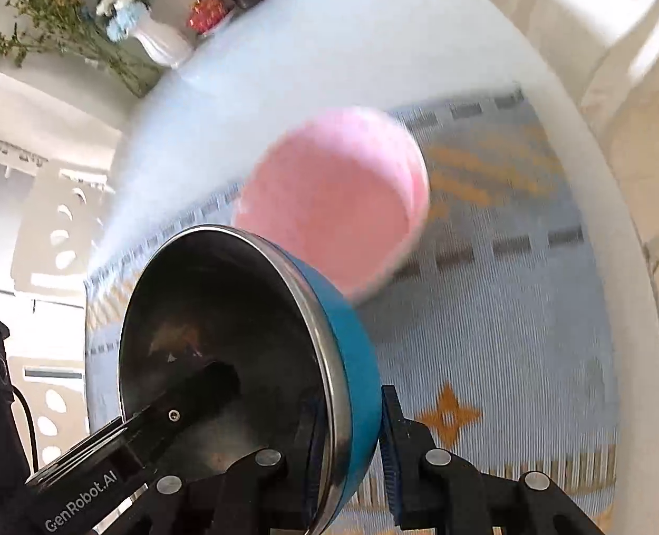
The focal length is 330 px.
**Question:** What's the camera depth reading for the surface at [336, 208]?
**Answer:** approximately 238mm

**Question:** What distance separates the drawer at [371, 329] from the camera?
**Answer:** drawer not found

**Question:** What distance separates the surface at [228, 390] from the camera?
**Answer:** approximately 140mm

**Question:** Estimate the distance from the camera to the blue bowl at [249, 360].
**Answer:** approximately 143mm

